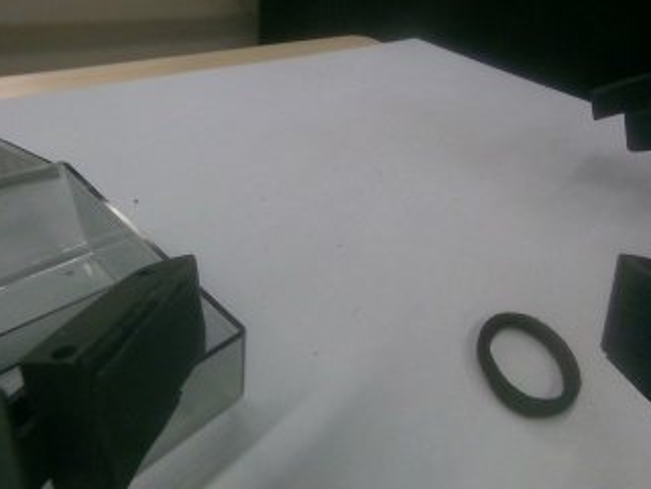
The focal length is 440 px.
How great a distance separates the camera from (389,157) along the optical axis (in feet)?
1.06

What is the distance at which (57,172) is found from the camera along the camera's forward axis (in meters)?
0.19

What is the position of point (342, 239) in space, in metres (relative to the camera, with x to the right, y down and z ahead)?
(0.010, -0.003, 0.242)

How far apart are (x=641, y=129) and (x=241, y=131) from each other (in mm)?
257

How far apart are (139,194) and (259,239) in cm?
7.6

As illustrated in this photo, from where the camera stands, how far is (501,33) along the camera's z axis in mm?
794

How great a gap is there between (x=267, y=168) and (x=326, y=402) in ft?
0.56

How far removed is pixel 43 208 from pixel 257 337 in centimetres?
10.6

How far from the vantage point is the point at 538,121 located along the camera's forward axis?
1.368 ft

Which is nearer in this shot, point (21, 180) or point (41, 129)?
point (21, 180)

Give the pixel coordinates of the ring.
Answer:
[529,363]

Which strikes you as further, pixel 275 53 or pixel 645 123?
pixel 275 53

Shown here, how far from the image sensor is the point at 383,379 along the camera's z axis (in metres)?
0.17

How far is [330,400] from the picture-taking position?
0.544 ft

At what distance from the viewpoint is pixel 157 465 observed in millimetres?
143

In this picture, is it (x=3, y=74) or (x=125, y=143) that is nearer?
(x=125, y=143)

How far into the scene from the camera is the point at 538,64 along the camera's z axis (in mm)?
755

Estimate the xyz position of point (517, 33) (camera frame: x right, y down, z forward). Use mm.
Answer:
(347, -380, 768)
